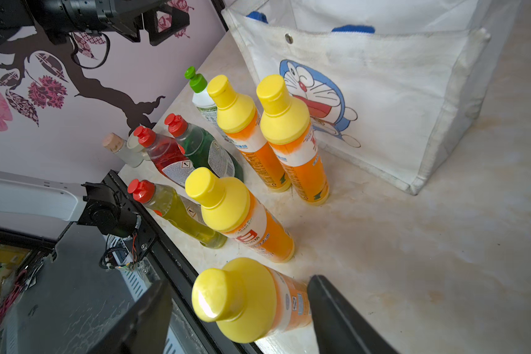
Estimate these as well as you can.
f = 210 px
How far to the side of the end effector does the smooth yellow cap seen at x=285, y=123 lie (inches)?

Roughly 1.7 inches to the right for the smooth yellow cap seen at x=285, y=123.

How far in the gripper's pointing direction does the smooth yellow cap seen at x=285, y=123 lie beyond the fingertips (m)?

Roughly 0.145 metres ahead of the tips.

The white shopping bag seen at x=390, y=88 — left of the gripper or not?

nope

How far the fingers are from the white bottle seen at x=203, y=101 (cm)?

Close to 37.1 centimetres.

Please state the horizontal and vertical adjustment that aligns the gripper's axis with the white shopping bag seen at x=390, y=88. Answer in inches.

The alignment correction needed for the white shopping bag seen at x=390, y=88 in the gripper frame is 5.8 inches to the right and 2.6 inches up.

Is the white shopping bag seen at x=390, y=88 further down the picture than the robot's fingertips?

Nope.

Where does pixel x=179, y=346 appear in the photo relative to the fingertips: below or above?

Pixel x=179, y=346 appears below the fingertips in the photo.

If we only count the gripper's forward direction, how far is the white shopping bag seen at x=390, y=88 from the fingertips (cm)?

The white shopping bag seen at x=390, y=88 is 15.7 centimetres ahead.

